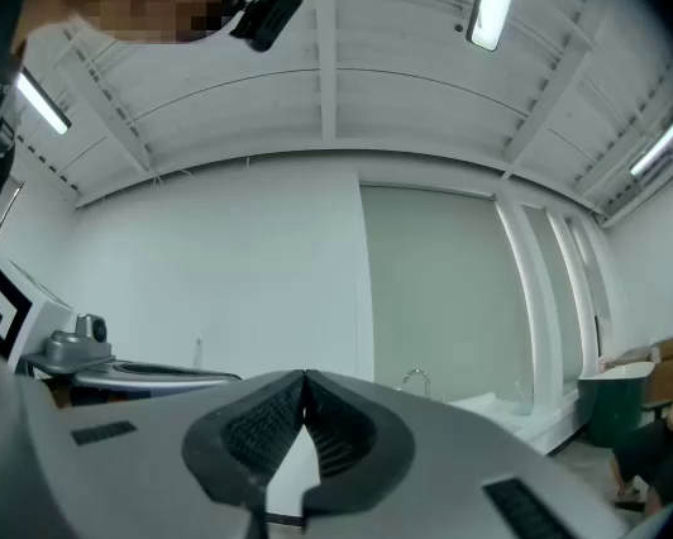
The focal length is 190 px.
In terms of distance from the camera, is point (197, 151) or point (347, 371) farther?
point (197, 151)

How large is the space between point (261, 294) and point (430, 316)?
1.146m

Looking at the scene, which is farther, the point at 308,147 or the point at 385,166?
the point at 385,166

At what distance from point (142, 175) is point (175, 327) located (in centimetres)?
154.1

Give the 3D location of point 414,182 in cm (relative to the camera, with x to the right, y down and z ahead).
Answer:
(71.9, -78.5, 164.2)

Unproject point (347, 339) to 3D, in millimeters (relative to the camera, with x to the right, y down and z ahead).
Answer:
(65, 390, 1029)

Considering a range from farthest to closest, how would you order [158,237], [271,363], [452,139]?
[452,139] > [158,237] > [271,363]

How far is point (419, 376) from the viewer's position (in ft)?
3.680

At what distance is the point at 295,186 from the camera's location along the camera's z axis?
1394mm

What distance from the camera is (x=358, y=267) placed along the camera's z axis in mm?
1174

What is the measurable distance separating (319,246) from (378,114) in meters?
1.257

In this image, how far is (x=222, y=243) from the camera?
48.22 inches

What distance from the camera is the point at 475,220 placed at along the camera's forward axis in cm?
153.7

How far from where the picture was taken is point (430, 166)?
1692mm

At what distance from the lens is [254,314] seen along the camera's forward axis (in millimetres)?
1063

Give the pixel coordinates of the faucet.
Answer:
(416, 371)

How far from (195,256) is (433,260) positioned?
178.8 cm

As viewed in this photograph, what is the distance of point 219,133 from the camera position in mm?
1221
